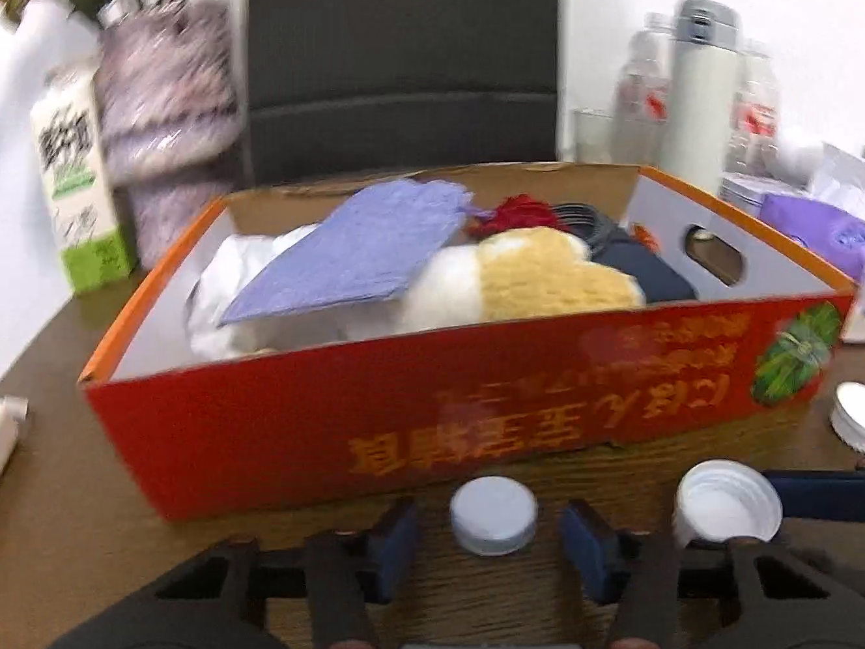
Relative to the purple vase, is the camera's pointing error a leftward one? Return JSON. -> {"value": "no"}
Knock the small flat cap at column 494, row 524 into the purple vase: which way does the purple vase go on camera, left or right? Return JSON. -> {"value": "left"}
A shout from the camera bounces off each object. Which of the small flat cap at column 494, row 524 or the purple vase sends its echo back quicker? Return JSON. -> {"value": "the small flat cap"}
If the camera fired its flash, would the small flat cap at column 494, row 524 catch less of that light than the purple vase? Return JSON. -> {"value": "no"}
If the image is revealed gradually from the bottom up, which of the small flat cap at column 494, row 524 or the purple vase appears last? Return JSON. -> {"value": "the purple vase"}
